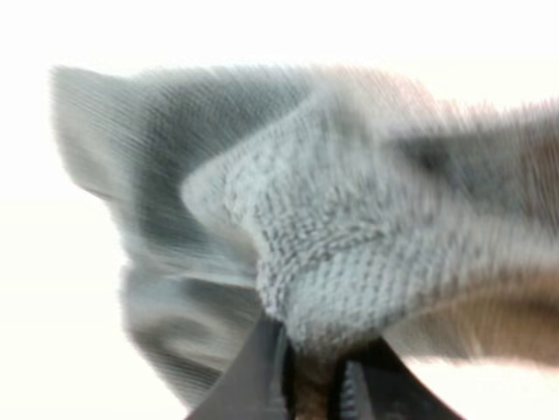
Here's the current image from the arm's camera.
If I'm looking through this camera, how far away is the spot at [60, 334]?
Looking through the camera, the spot at [60, 334] is about 26.9 centimetres away.
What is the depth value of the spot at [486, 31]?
Along the camera's viewing axis, the spot at [486, 31] is 24.4 centimetres out.
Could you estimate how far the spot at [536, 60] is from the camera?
Measured from the camera, the spot at [536, 60] is 23.4 centimetres away.
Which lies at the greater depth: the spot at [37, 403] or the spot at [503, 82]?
Of the spot at [37, 403] and the spot at [503, 82], the more remote from the camera is the spot at [37, 403].
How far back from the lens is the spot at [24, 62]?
The distance between the camera and the spot at [24, 62] comes out to 31.3 centimetres.
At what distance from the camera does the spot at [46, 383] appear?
Looking through the camera, the spot at [46, 383] is about 29.4 centimetres away.
